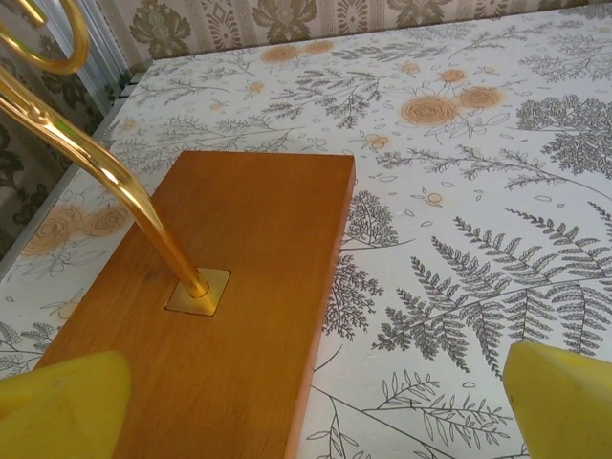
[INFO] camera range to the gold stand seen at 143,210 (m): 0.137
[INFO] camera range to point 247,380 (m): 0.149
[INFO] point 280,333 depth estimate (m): 0.161
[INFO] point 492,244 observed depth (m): 0.194
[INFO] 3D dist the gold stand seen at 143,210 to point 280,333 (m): 0.075
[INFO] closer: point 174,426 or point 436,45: point 174,426
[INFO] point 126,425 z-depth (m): 0.143
